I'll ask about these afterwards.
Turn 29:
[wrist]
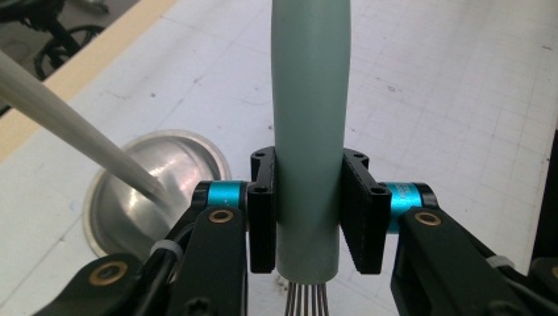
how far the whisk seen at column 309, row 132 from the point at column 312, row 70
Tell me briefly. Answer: Around 1.8 cm.
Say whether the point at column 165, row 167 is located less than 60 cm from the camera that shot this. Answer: Yep.
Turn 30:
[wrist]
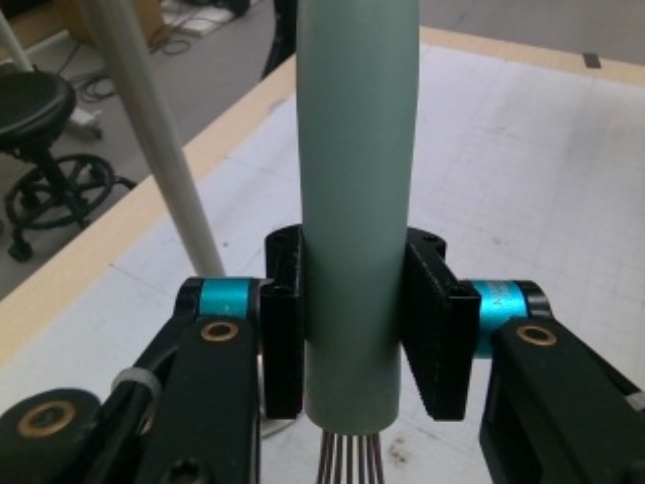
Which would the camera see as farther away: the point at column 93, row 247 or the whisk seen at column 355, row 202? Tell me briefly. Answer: It would be the point at column 93, row 247.
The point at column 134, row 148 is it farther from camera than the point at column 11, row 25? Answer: Nope.
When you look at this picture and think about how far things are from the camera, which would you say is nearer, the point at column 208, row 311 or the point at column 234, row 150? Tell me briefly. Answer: The point at column 208, row 311 is closer.
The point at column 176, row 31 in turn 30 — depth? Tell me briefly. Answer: About 222.7 cm from the camera.
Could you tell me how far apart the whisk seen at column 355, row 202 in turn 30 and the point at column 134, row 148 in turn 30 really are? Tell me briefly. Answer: They're about 174.8 cm apart.
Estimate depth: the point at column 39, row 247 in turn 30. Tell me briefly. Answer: 133.4 cm or so.
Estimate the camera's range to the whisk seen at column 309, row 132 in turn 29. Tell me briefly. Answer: Its depth is about 8.7 cm.
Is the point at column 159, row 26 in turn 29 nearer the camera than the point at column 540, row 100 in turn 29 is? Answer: Nope.
